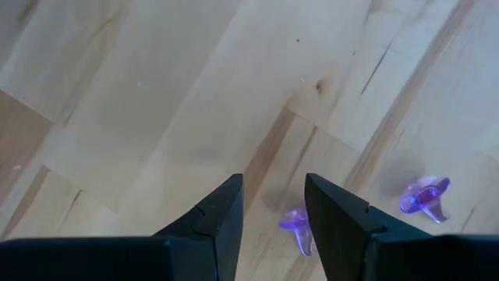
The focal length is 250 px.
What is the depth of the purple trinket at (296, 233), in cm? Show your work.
Actual span: about 2.1 cm
Edges: (290, 210), (301, 252)
Span in the image = sqrt((301 - 290)^2 + (252 - 210)^2) = 43 px
Distance from the camera = focal length * actual span / span in the image = 250 * 2.1 / 43 = 12.2 cm
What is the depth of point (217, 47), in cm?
12.4
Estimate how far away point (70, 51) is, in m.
0.13
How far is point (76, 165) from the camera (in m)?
0.13
